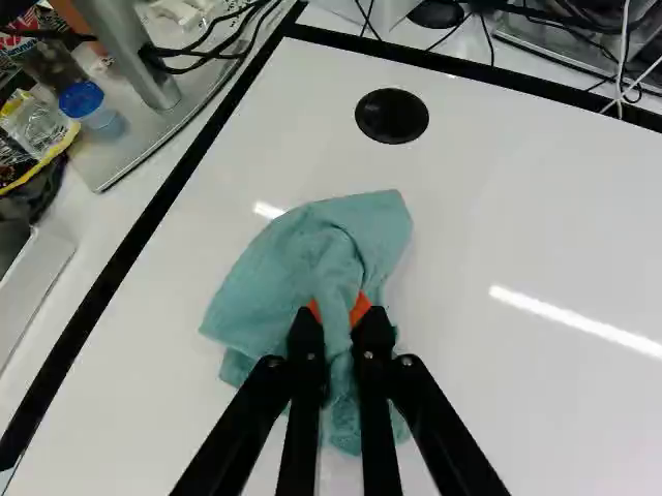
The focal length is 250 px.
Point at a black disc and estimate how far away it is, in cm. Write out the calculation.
Pixel: (391, 116)
Endpoints: (355, 116), (428, 116)
Span in the image = 428 - 355 = 73 px
True span: about 8.9 cm
Distance from the camera = focal length * true span / span in the image = 250 * 8.9 / 73 = 30.5 cm
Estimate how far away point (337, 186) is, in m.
0.268
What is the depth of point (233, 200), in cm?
26.2
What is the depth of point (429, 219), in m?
0.253
